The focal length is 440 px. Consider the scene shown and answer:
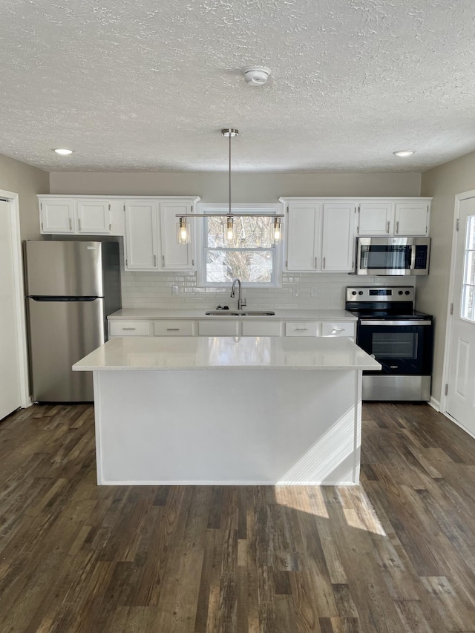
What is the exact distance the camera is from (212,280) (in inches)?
205

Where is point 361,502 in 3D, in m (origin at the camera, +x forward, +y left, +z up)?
(2.74, -0.77, -1.15)

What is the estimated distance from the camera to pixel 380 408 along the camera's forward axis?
174 inches

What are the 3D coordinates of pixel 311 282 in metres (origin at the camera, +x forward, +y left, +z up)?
(5.07, -0.84, 0.39)

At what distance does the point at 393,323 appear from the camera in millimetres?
4441

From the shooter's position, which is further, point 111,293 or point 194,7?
point 111,293

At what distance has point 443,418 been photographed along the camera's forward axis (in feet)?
13.6

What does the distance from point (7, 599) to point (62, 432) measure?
1948mm

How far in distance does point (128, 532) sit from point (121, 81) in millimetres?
2377

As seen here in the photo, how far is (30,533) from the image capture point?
243 cm

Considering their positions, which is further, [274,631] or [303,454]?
[303,454]

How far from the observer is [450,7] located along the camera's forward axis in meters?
1.55

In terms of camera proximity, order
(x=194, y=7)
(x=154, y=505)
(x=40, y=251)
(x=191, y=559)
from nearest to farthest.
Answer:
1. (x=194, y=7)
2. (x=191, y=559)
3. (x=154, y=505)
4. (x=40, y=251)

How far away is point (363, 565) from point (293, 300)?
128 inches

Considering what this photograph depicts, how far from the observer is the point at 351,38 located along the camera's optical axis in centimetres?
177

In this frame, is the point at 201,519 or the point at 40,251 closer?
the point at 201,519

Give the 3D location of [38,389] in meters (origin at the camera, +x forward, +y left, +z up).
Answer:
(4.48, 2.01, -0.73)

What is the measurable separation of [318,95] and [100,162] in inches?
102

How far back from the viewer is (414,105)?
2564 millimetres

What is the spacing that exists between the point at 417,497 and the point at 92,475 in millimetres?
2155

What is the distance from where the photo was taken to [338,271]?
15.6 ft

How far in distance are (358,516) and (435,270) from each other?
280 cm

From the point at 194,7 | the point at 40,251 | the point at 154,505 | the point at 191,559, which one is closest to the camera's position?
the point at 194,7
